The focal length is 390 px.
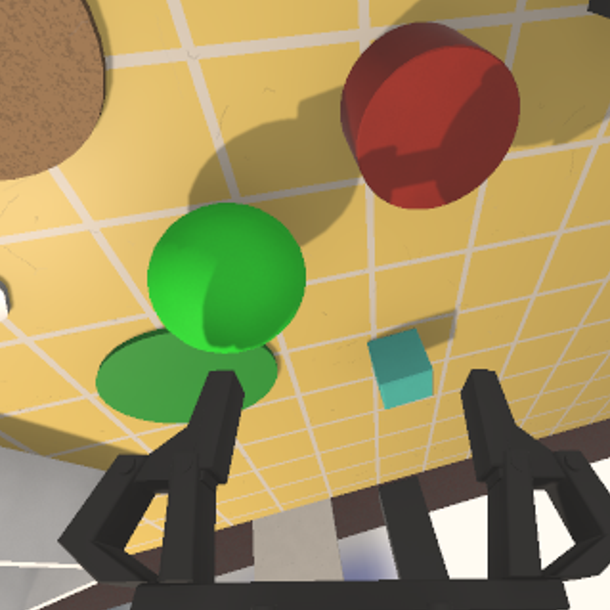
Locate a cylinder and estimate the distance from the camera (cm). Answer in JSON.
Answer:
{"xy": [427, 115], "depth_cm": 11.3}

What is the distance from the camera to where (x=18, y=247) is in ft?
0.555

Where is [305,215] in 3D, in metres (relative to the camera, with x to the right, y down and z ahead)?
(0.002, -0.042, 0.172)

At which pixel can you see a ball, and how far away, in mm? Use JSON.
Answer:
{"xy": [226, 278], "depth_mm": 128}

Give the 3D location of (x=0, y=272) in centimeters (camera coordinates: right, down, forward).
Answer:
(-11.8, -1.6, 17.7)

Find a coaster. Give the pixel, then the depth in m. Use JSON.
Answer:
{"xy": [174, 375], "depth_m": 0.243}

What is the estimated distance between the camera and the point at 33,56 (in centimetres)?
11.5

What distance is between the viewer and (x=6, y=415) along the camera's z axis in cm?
25.4

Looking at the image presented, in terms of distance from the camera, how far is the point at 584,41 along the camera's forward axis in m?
0.123

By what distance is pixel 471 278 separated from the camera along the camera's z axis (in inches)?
8.65

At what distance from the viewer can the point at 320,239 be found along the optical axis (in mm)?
184

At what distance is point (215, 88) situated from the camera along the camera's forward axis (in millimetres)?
128

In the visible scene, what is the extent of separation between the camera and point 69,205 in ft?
0.515

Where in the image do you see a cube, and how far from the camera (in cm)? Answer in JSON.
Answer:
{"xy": [402, 368], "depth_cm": 23.4}
